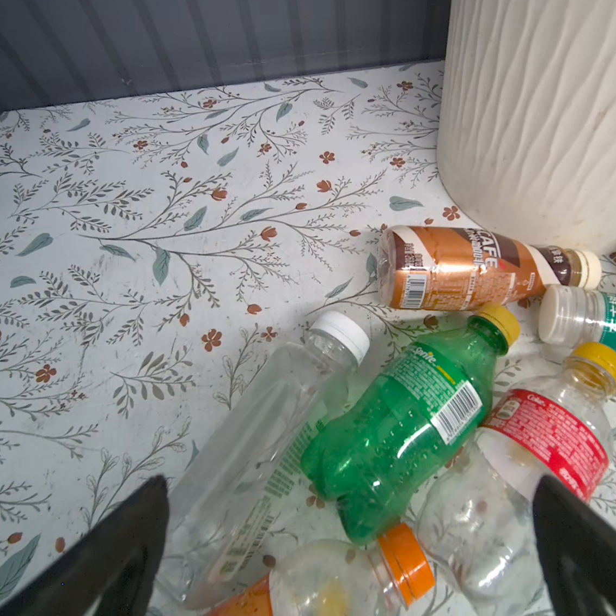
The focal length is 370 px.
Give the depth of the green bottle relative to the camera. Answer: 194 mm.
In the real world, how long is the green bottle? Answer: 152 mm.
